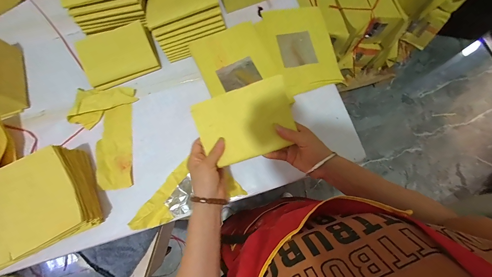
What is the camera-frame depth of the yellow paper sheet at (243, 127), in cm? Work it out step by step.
Edges: (199, 138), (290, 107)
Real size across the view ≈ 16.1 cm
Size in the image = √((290 − 199)² + (138 − 107)²) = 96 px
Focal length ≈ 220 px
Depth = focal length × real size / size in the image = 220 × 16.1 / 96 = 36.9 cm
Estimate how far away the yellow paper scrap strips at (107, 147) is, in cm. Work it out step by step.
Edges: (102, 90), (102, 190)
Real size across the view ≈ 22.5 cm
Size in the image = 190 − 90 = 100 px
Depth = focal length × real size / size in the image = 220 × 22.5 / 100 = 49.5 cm
